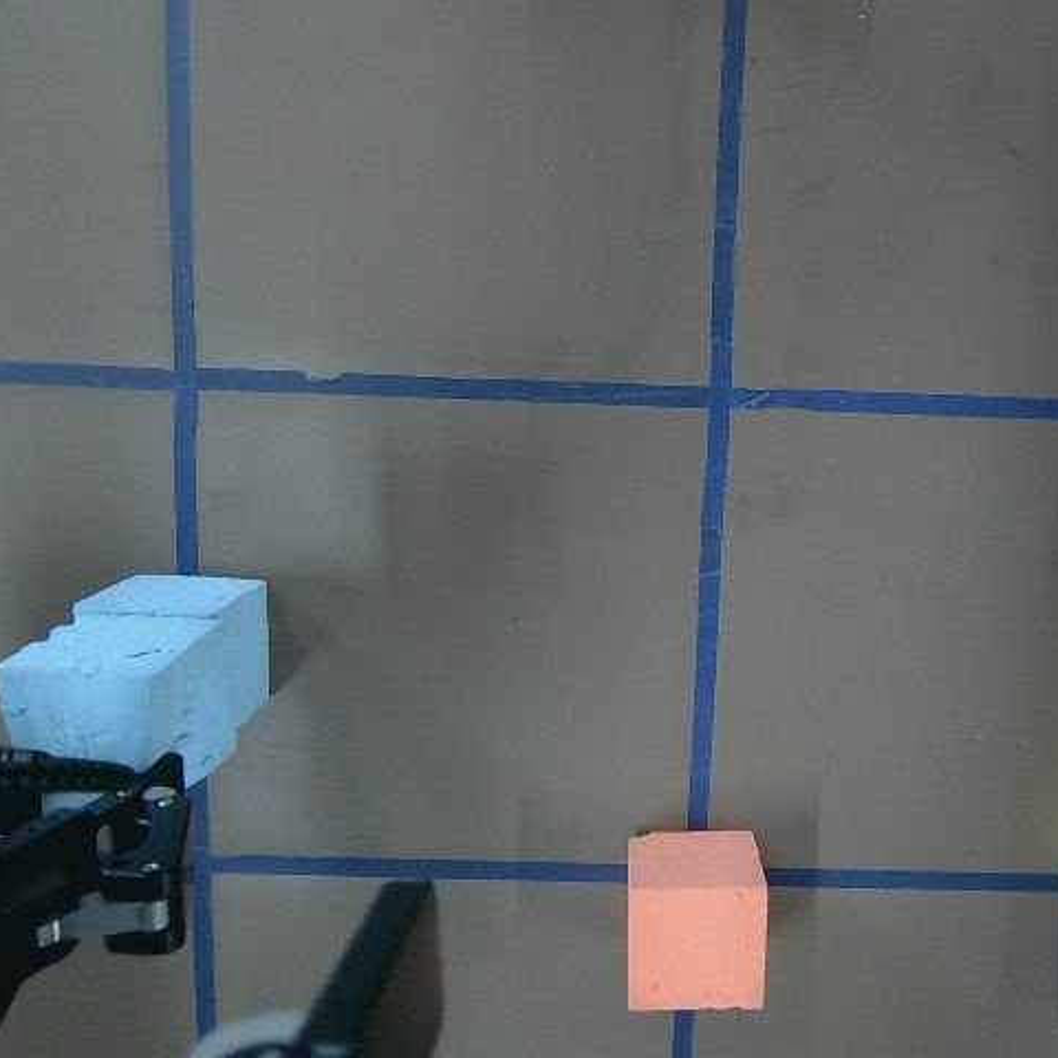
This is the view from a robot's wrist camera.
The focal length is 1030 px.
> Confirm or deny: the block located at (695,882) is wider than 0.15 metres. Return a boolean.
false
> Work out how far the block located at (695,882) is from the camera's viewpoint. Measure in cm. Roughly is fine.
46
